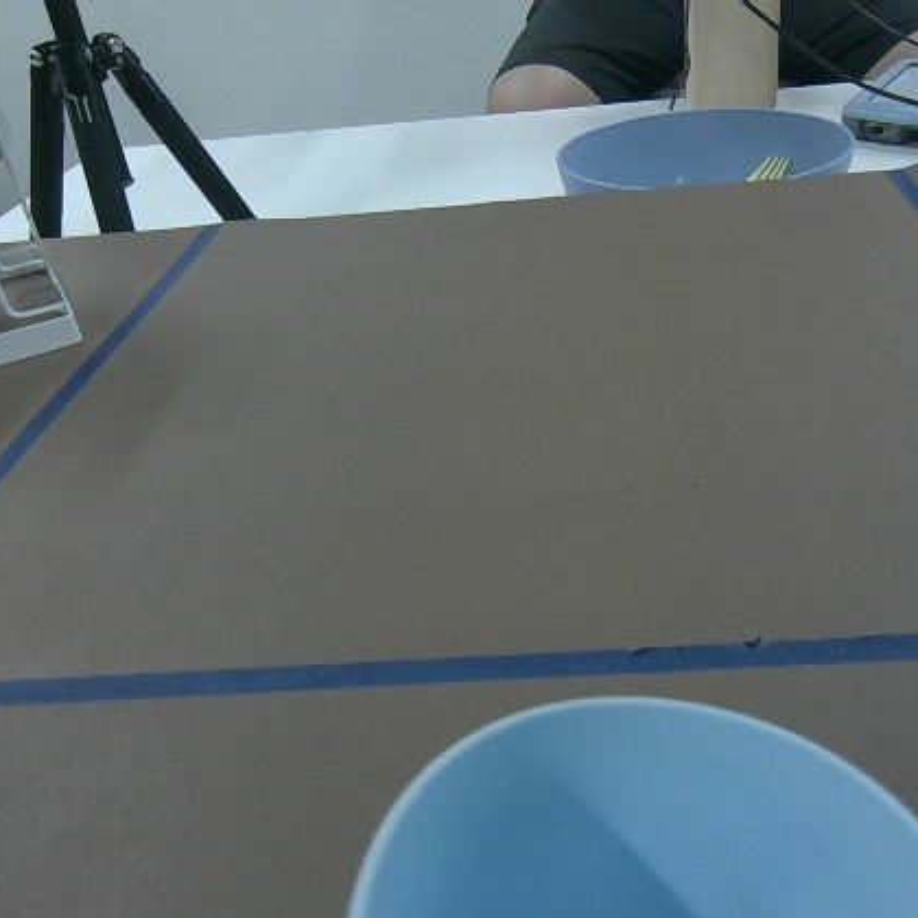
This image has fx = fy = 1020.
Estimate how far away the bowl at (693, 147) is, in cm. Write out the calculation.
Actual span ~ 19.6 cm
Opposite edges: (557, 159), (849, 134)
Apparent span = sqrt((849 - 557)**2 + (159 - 134)**2) = 293 px
Distance = focal length * actual span / apparent span = 1020 * 19.6 / 293 = 68.2 cm
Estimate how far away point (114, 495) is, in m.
0.366
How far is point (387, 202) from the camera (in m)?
0.954
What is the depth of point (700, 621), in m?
0.281
